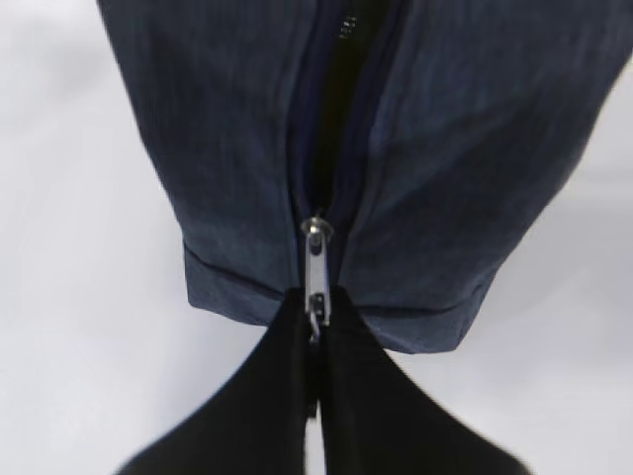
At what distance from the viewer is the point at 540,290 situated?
0.255 m

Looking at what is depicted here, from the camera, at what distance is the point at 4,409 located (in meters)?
0.257

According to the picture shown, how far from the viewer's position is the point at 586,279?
254mm

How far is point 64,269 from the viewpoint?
0.283m

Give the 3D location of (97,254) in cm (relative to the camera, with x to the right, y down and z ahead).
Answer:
(-12.9, 2.1, 28.5)

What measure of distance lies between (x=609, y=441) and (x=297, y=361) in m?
0.214

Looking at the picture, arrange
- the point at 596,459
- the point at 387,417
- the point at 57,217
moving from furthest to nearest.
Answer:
the point at 57,217 → the point at 596,459 → the point at 387,417

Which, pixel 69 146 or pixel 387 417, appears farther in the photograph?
pixel 69 146

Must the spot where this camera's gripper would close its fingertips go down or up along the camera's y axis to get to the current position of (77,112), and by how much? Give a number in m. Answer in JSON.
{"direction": "up", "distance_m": 0.096}

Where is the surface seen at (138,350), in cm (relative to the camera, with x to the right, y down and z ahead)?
(-9.7, 7.1, 26.3)

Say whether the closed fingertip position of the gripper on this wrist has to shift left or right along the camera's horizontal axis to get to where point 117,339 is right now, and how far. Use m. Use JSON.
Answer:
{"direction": "left", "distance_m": 0.108}

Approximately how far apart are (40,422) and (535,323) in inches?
10.25

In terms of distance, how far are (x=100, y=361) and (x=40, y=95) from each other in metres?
0.187

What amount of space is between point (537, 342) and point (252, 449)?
0.223 metres

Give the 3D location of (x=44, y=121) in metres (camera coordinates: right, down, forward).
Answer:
(-0.180, -0.065, 0.322)

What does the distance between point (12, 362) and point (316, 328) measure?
0.240 meters

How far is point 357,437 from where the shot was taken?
0.062 meters

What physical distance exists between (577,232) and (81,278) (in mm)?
277

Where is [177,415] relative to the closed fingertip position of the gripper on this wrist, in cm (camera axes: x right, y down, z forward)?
(-7.1, 7.4, 12.8)

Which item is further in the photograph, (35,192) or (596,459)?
(35,192)

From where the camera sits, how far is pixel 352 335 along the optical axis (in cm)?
9.2

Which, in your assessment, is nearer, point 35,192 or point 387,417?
point 387,417

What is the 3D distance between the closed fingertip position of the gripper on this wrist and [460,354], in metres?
0.152

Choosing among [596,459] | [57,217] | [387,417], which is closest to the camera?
[387,417]

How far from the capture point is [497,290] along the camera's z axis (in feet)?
0.842

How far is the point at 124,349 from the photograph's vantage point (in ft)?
0.865

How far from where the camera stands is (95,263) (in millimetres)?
283
